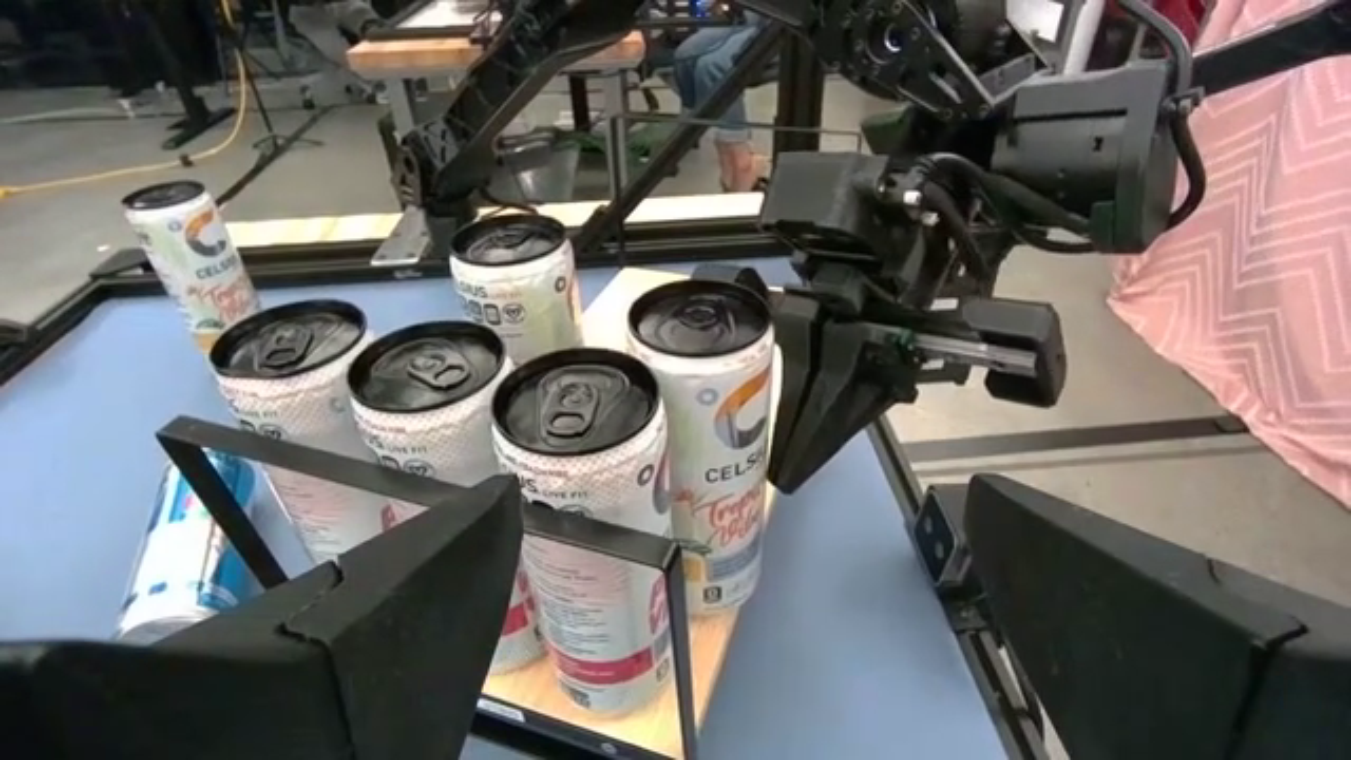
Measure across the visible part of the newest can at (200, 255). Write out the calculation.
Physical size ≈ 5.8 cm
Edge pixels: (159, 278), (229, 240)
Size in pixels = √((229 − 159)² + (278 − 240)²) = 80 px
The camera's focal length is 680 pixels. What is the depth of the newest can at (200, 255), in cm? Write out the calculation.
Depth = focal length × physical size / size in pixels = 680 × 5.8 / 80 = 49.3 cm
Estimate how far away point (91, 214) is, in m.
3.290
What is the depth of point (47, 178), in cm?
371.4
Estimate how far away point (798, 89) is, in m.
0.645
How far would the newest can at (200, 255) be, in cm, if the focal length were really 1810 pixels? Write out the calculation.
Depth = focal length × physical size / size in pixels = 1810 × 5.8 / 80 = 131.2 cm
